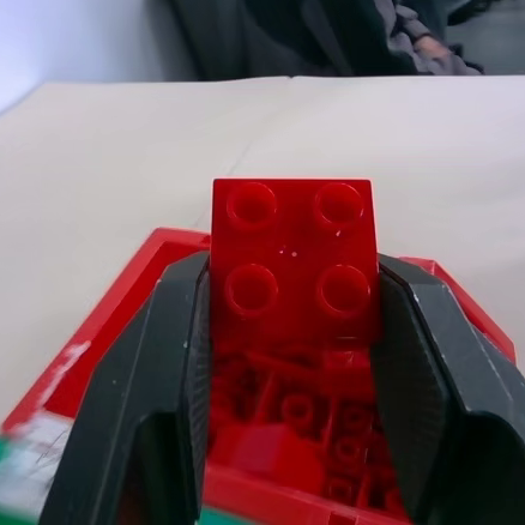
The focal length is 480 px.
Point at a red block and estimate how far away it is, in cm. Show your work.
Position in the image: (294, 258)
Endpoints: (210, 265), (376, 262)
Size in pixels = √((376 − 210)² + (265 − 262)²) = 166 px
Actual size ≈ 3.2 cm
Depth = focal length × actual size ÷ size in pixels = 480 × 3.2 ÷ 166 = 9.3 cm
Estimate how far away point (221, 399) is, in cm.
22.5
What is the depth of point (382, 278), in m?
0.087
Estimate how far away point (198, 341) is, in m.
0.073
